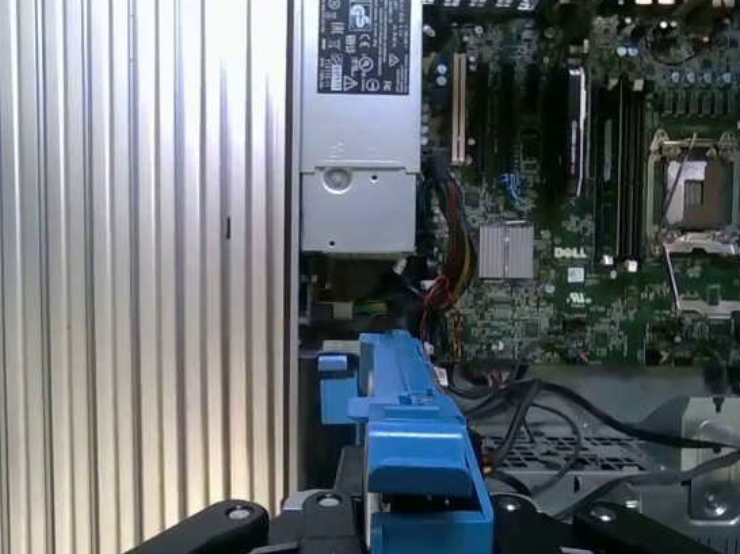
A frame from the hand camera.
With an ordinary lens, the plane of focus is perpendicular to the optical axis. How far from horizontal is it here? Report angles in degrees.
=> 2
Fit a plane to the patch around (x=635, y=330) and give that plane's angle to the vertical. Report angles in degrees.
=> 88
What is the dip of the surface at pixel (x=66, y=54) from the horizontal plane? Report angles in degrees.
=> 0
